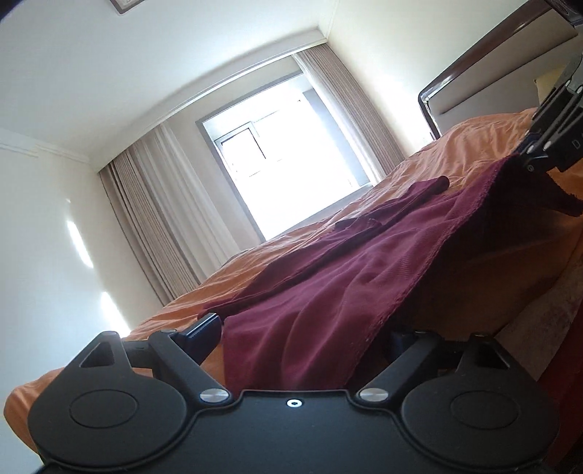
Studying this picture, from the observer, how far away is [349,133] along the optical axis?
9.545 feet

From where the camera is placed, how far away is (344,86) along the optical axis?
2797 millimetres

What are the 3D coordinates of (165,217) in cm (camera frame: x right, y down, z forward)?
(-149.4, -37.8, 289.1)

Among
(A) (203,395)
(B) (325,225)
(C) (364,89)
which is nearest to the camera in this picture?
(A) (203,395)

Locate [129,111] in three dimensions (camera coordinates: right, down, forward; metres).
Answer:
(-1.848, -1.551, 2.326)

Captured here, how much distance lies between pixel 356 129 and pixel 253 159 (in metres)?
1.554

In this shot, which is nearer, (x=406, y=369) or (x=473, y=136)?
(x=406, y=369)

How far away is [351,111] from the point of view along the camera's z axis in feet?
9.297

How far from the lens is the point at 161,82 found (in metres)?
2.230

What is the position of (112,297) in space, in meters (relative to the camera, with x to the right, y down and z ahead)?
(-1.674, 0.431, 2.071)

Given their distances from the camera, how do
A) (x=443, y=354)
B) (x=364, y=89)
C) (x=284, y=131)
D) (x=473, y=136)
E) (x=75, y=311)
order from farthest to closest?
(x=284, y=131) > (x=364, y=89) > (x=75, y=311) > (x=473, y=136) > (x=443, y=354)

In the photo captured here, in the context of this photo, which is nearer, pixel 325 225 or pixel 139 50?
pixel 325 225

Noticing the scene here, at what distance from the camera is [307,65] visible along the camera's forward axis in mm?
2767

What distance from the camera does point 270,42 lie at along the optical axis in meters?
2.519

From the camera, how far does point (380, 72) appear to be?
2221mm

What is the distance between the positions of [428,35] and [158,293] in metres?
3.624

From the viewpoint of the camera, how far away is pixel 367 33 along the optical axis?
1.920 meters

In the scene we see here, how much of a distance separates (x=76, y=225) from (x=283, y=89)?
294.5cm

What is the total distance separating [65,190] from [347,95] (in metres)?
3.259

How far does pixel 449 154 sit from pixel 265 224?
107.22 inches

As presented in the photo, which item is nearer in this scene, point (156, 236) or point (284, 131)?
point (156, 236)

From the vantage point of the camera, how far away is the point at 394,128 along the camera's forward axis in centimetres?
271.6

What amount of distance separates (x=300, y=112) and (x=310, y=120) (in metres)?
0.205
